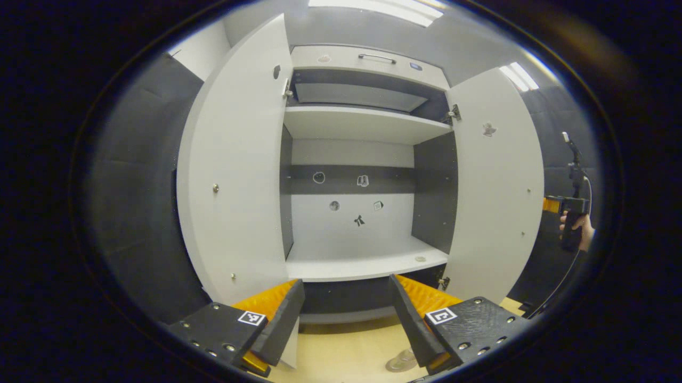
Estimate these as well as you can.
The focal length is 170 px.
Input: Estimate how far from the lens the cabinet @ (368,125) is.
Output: 47.6 centimetres or so.
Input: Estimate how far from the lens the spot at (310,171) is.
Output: 63.9 centimetres or so.
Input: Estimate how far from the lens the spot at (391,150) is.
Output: 68.2 centimetres or so.
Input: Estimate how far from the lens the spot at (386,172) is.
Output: 68.4 centimetres or so.
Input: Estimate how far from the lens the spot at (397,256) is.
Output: 50.5 centimetres or so.
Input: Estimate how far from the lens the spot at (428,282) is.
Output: 50.6 centimetres or so.
